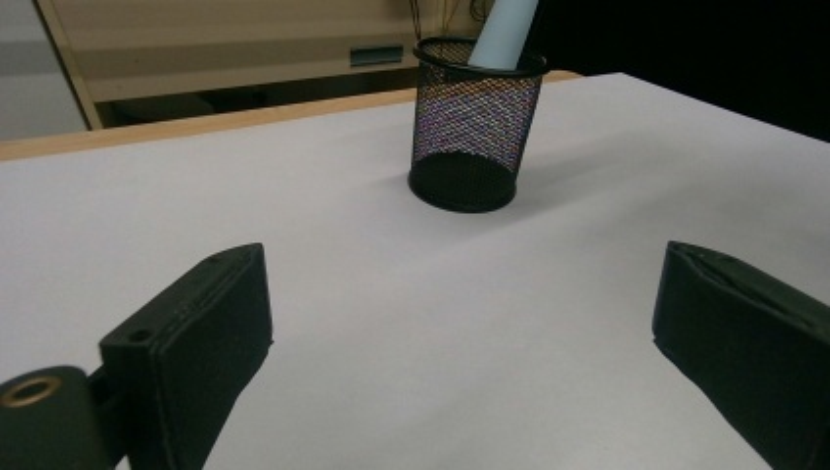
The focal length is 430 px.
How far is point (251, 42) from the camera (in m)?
1.284
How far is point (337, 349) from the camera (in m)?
0.199
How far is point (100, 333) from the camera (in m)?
0.198
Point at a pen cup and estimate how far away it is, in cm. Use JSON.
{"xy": [476, 102], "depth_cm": 25.8}
